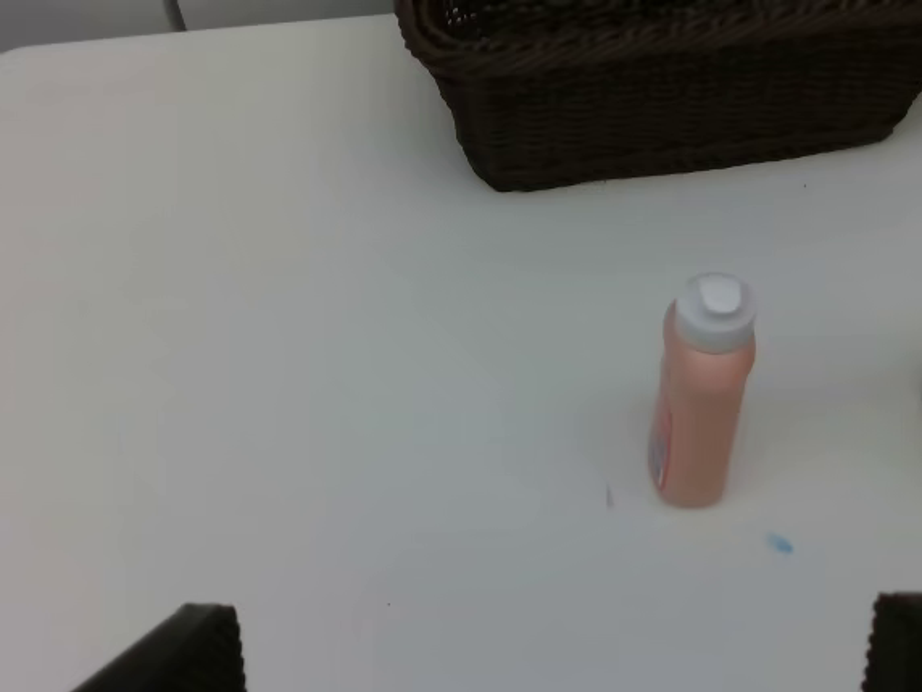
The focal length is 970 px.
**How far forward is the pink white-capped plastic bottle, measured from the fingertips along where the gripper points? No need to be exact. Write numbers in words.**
Nine inches

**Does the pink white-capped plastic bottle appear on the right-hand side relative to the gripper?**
Yes

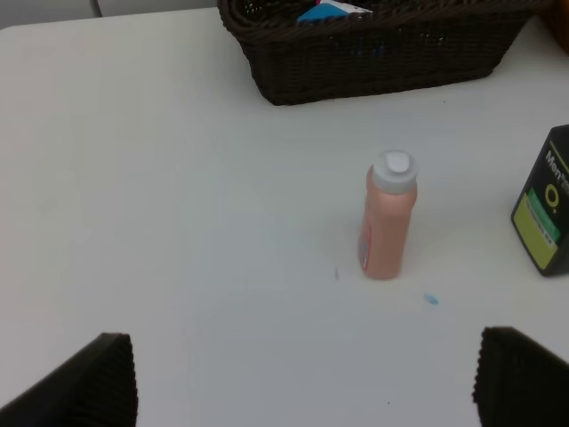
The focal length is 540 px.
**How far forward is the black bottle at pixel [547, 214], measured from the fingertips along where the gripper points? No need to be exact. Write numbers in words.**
Ten inches

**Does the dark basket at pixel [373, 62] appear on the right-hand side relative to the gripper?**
Yes

